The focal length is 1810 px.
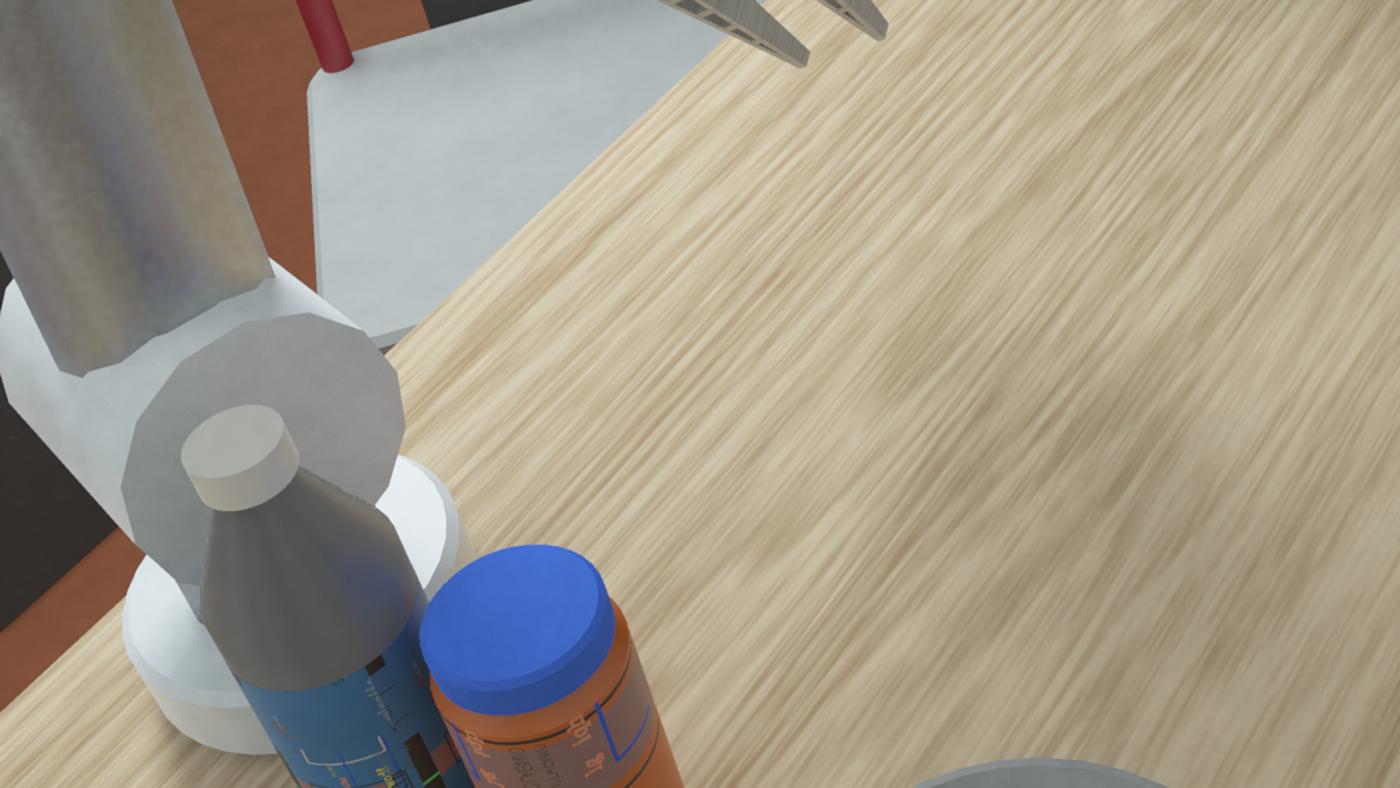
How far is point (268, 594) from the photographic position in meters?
0.518

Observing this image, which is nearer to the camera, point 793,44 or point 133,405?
point 133,405

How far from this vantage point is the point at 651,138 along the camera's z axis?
3.020 ft

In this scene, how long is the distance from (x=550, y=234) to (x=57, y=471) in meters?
1.070

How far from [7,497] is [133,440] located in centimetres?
127.9

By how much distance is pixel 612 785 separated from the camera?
54.2cm

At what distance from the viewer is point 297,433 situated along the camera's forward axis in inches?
23.43

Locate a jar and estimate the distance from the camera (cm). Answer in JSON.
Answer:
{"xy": [542, 676], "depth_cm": 50.8}

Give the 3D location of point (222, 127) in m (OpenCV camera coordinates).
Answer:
(-0.644, -0.359, 2.445)

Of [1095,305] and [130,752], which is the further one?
[1095,305]

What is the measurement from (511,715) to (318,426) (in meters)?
0.136

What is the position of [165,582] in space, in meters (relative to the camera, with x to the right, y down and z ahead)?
(-0.203, 0.072, 0.691)

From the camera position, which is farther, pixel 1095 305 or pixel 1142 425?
pixel 1095 305

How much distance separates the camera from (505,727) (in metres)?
0.518

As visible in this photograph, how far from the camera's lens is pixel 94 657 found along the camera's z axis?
0.719 metres

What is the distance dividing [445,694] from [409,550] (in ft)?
0.519

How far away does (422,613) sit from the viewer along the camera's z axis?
556mm

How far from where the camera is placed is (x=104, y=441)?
0.570 metres
